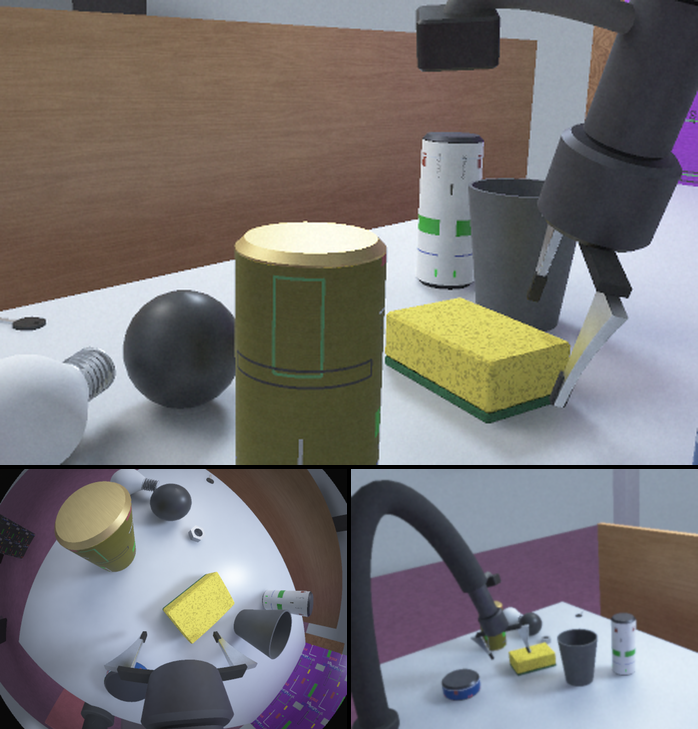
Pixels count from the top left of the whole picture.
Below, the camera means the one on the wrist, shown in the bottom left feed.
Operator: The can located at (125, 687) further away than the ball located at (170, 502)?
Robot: Yes.
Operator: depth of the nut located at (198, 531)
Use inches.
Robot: ~8 in.
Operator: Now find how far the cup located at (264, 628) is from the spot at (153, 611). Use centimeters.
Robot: ~18 cm.
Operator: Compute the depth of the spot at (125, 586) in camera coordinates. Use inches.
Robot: ~7 in.
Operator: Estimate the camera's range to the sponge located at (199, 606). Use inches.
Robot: ~7 in.
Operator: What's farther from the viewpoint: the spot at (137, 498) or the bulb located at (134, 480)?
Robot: The spot at (137, 498).
